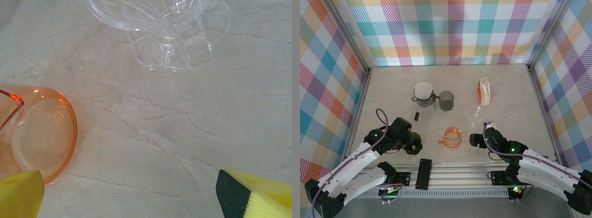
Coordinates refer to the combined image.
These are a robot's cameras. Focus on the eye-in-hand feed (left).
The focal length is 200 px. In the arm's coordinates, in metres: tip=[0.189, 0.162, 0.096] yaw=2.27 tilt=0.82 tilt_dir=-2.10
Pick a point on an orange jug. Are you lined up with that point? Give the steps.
Orange jug: at (20, 134)
Going straight down, the gripper lands at: (165, 174)
Error right in the picture ≈ -0.167 m
Error up in the picture ≈ 0.044 m
Picture right, in the arm's axes = (cos(yaw), sin(yaw)) = (cos(2.27), sin(2.27)) = (-0.644, 0.765)
Picture up, in the arm's axes = (-sin(yaw), cos(yaw)) = (-0.765, -0.644)
Move = error right · picture right + error up · picture up = -0.167 · (-0.644, 0.765) + 0.044 · (-0.765, -0.644) = (0.074, -0.156) m
Goal = tip + move = (0.189, 0.162) + (0.074, -0.156) = (0.263, 0.006) m
Length of the move = √(0.074² + (-0.156)²) = 0.173 m
Lined up (within 0.02 m)? 0.173 ≥ 0.02, so no
